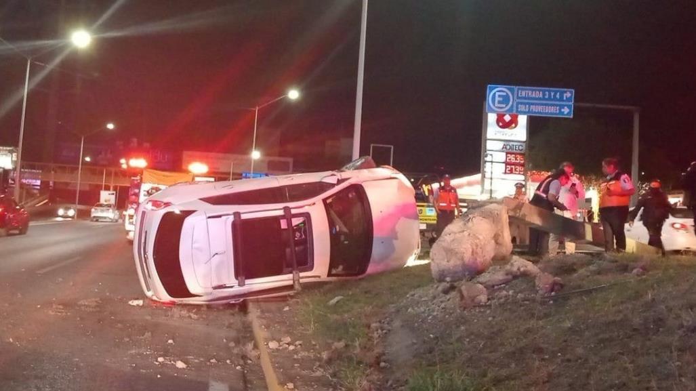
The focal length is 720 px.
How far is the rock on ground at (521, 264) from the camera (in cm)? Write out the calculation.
Edges: (509, 259), (540, 273)
Actual size ≈ 36.3 cm
Size in the image = √((540 - 509)² + (273 - 259)²) = 34 px
Depth = focal length × actual size / size in the image = 720 × 36.3 / 34 = 768.7 cm
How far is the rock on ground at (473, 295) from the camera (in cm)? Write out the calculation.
Edges: (459, 294), (488, 294)
Actual size ≈ 29.4 cm
Size in the image = 488 - 459 = 29 px
Depth = focal length × actual size / size in the image = 720 × 29.4 / 29 = 729.9 cm
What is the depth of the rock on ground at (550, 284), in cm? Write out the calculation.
Edges: (534, 283), (563, 283)
Actual size ≈ 27.4 cm
Size in the image = 563 - 534 = 29 px
Depth = focal length × actual size / size in the image = 720 × 27.4 / 29 = 680.3 cm
